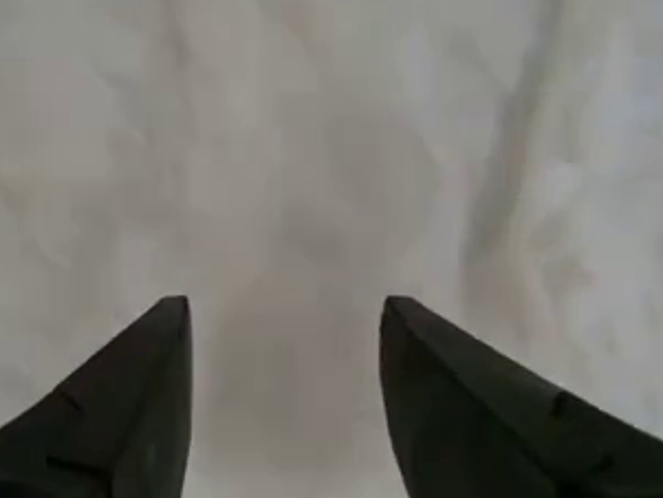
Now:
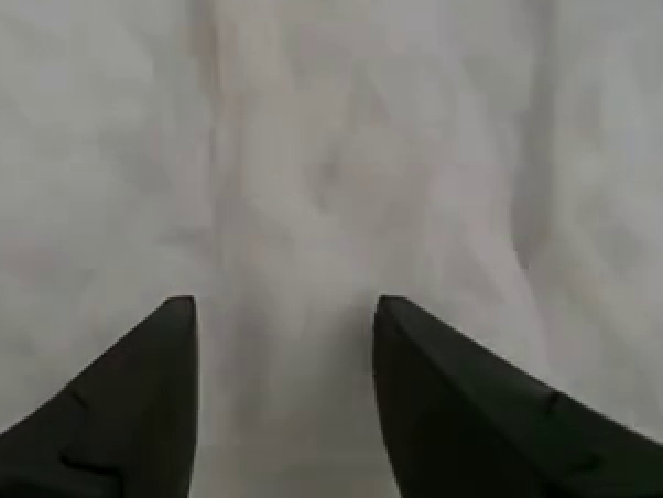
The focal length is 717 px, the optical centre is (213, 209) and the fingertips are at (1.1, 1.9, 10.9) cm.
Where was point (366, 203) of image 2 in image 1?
[344, 208]
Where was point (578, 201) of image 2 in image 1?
[539, 218]
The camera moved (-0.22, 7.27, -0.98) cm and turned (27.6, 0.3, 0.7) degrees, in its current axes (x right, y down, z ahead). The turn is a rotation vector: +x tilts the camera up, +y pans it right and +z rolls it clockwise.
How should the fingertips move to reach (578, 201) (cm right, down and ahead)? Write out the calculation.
Same point in image 1: (539, 218)
Lens distortion: small
Without the rotation = (539, 218) rotated by (-27.6, -0.3, -0.7) degrees = (580, 590)
Parallax in y = 590 − 201 = 389 px
Pixels from centre = 590 − 209 = 381 px
Depth = (focal length × move down − pixels from centre × move ahead) / parallax = (717 × 7.27 − 381 × (-0.98)) / 389 = (5212.59 − (-373.38)) / 389 = 5585.97 / 389 = 14.4 cm
Right of the camera = (x − centre x) × depth / focal length = (578 − 213) × 14.4 / 717 = 7.3 cm
Down from the camera = (y − centre y) × depth / focal length = (201 − 209) × 14.4 / 717 = -0.2 cm
From the fingertips = (right, down, depth) − fingertips = (7.3, -0.2, 14.4) − (1.1, 1.9, 10.9) = (6.2, -2.1, 3.5) cm
Would the fingertips close on that exact spot? no
